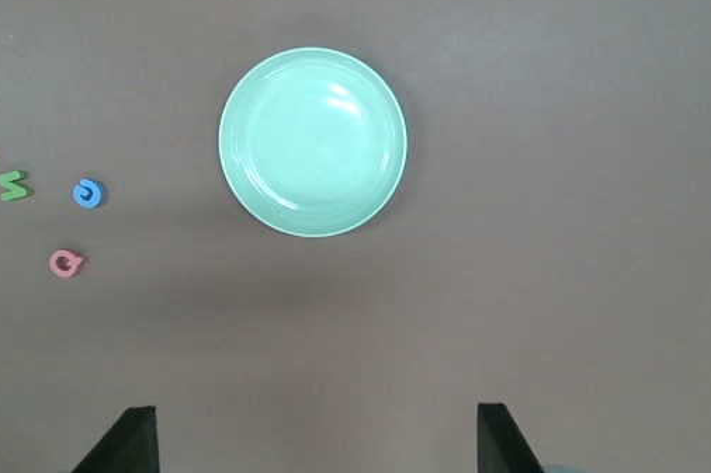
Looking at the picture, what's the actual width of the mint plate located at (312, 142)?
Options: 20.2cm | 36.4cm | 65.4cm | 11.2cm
20.2cm
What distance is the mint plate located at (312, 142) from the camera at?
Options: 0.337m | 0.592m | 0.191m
0.592m
